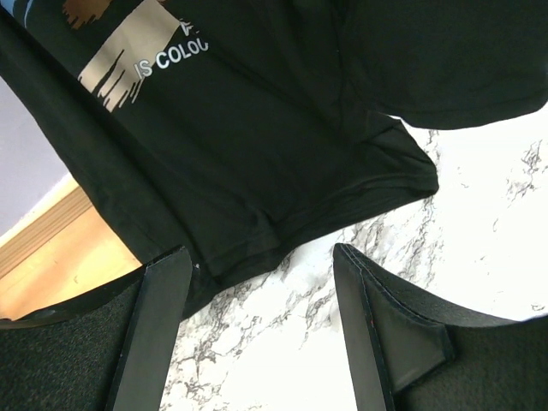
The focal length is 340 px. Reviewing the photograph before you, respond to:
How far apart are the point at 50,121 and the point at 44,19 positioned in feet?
0.27

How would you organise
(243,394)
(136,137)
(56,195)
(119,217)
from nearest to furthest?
(136,137)
(119,217)
(243,394)
(56,195)

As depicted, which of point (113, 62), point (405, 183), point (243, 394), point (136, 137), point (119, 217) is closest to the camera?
point (113, 62)

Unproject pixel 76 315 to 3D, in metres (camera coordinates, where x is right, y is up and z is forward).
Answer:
(-0.043, -0.023, 0.071)

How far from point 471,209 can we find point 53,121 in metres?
0.44

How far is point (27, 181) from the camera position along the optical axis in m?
0.50

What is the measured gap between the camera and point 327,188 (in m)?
0.40

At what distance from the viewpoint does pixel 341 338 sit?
0.37m

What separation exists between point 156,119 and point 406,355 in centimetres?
29.2

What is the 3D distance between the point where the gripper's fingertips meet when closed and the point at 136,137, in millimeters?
214

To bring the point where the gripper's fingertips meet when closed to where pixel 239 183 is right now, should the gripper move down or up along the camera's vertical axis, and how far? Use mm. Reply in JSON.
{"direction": "up", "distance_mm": 47}

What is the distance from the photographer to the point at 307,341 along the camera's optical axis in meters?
0.38

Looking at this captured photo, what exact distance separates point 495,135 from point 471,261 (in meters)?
0.17

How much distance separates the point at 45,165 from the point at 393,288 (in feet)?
1.89

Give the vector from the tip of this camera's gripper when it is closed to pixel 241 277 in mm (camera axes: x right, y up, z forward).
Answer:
(-36, -63, 255)

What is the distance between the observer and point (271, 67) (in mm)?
304

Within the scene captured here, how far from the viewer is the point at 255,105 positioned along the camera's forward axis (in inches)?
13.33

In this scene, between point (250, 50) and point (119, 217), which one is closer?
point (250, 50)

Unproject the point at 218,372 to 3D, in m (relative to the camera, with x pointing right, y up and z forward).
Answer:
(-0.068, -0.188, 0.388)

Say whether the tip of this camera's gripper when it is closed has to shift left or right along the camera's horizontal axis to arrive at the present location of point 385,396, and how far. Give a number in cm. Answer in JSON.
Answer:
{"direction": "right", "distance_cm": 3.4}

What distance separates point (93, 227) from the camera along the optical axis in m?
0.48

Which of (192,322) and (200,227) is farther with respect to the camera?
(192,322)

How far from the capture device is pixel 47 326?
6.0cm

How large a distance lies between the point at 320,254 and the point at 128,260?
26.0 centimetres

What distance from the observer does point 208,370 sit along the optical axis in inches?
15.38

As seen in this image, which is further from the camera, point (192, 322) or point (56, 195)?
point (56, 195)

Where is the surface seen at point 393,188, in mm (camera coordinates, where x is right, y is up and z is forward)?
(141, 26, 406)
